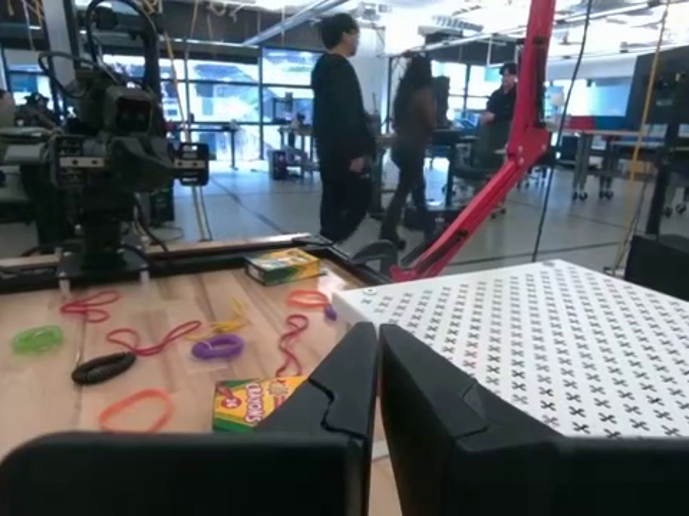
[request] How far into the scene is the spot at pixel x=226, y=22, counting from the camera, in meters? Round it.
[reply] It's roughly 5.31 meters from the lens.
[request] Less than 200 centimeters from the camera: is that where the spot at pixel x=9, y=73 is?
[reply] No
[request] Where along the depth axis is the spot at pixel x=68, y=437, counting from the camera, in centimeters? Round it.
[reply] Roughly 3 centimeters.
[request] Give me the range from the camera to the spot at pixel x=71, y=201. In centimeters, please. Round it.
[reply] 64 centimeters or so.
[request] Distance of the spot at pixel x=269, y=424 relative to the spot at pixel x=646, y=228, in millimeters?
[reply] Around 3686 millimeters.
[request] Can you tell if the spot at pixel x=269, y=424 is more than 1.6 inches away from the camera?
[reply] Yes
